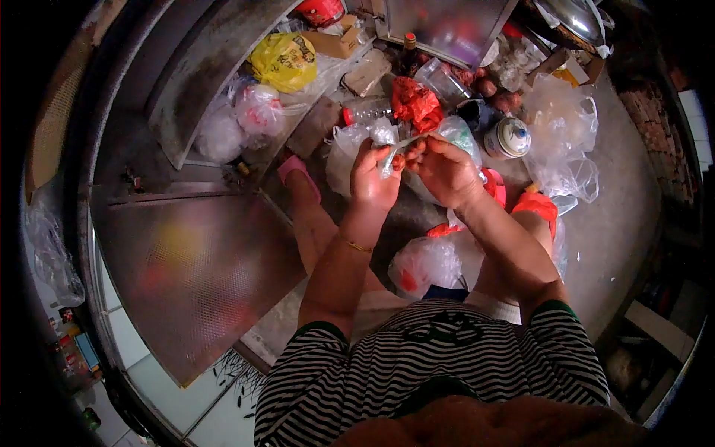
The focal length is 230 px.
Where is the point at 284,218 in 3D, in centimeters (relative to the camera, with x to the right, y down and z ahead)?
(-29.2, -1.4, 75.2)

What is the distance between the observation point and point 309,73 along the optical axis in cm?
58.5

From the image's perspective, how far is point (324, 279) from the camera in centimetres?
35.1

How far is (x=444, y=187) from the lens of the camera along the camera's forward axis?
315mm

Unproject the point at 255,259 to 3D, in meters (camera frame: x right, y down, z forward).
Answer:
(-0.424, 0.134, 0.766)

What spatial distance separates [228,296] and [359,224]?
0.829 meters

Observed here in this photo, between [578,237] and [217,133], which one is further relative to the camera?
[578,237]

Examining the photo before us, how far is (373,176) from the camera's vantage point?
329mm

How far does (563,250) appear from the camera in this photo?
0.666 meters

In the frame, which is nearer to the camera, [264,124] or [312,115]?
[264,124]

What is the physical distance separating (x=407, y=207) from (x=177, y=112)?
2.671 ft

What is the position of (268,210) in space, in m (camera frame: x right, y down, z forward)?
(-0.350, -0.044, 0.735)

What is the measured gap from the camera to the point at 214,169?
0.585 m

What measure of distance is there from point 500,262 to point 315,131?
27.70 inches

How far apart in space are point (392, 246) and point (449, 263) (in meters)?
0.235

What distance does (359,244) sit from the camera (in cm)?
34.9

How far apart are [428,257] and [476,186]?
17.49 inches

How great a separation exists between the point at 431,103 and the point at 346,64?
316 mm

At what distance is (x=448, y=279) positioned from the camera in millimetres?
716

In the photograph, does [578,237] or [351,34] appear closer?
[351,34]

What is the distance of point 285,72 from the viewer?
53.1 centimetres
